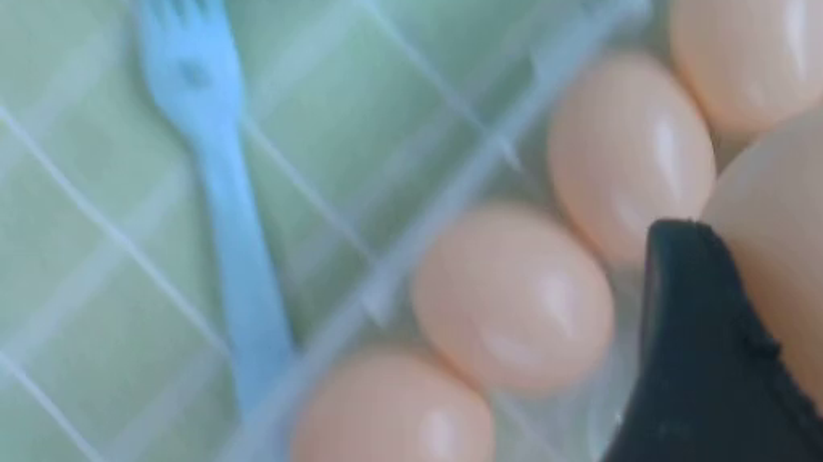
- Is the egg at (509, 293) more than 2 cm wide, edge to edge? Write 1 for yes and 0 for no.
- 1
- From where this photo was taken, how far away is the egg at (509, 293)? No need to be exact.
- From the lens, the egg at (509, 293) is about 9 in away.
